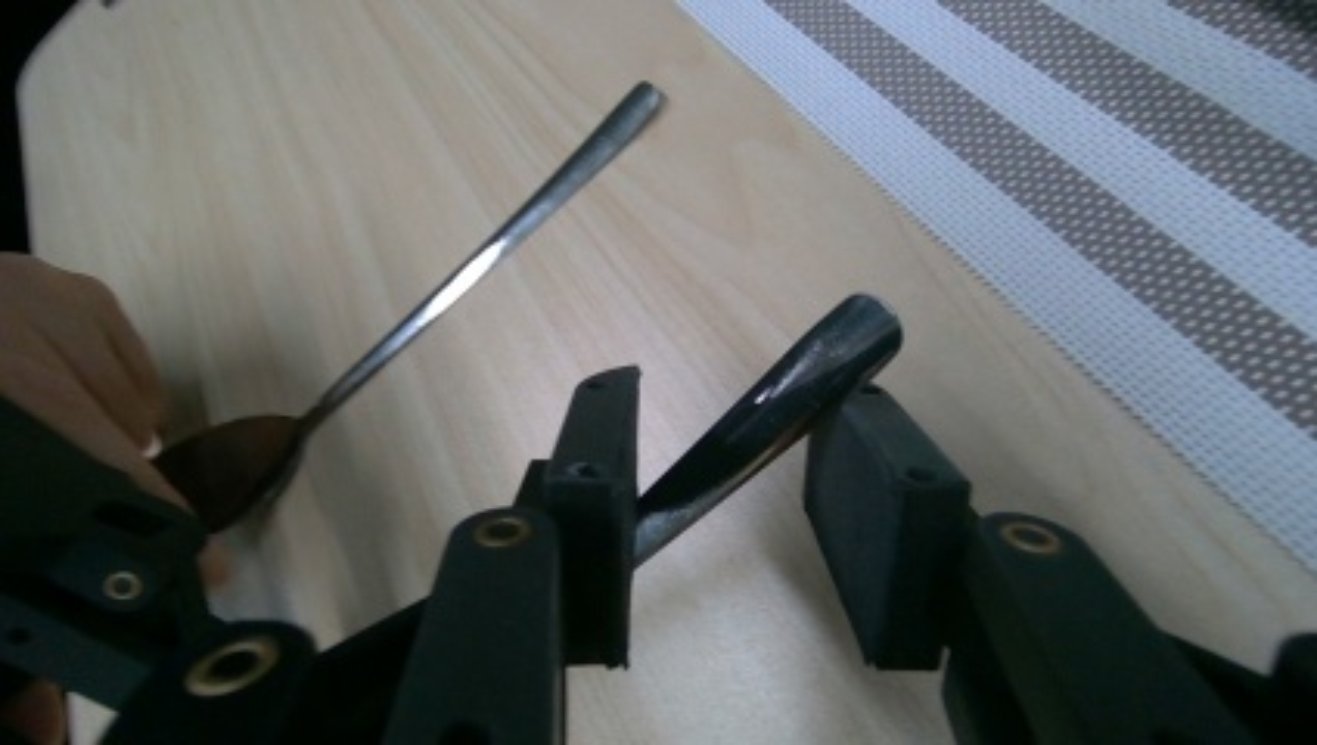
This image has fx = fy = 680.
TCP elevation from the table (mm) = 27
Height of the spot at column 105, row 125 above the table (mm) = 0
